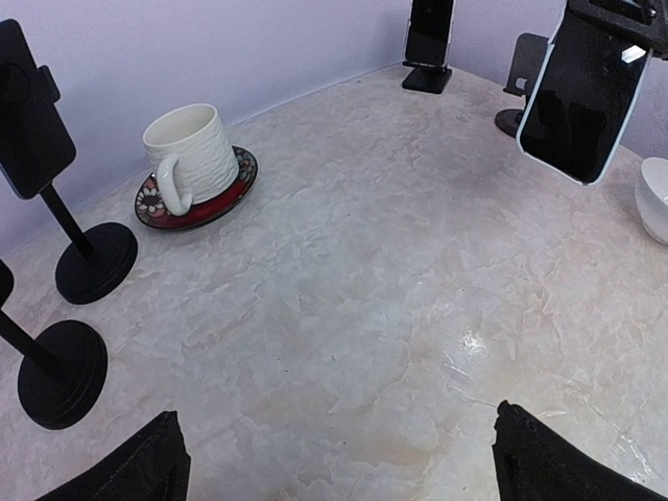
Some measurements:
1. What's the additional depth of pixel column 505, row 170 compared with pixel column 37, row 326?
99 millimetres
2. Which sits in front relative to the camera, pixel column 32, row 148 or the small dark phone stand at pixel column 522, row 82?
Pixel column 32, row 148
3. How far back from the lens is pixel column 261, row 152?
476 millimetres
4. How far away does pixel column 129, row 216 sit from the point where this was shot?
418 millimetres
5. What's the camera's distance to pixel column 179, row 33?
427 millimetres
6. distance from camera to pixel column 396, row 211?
377 millimetres
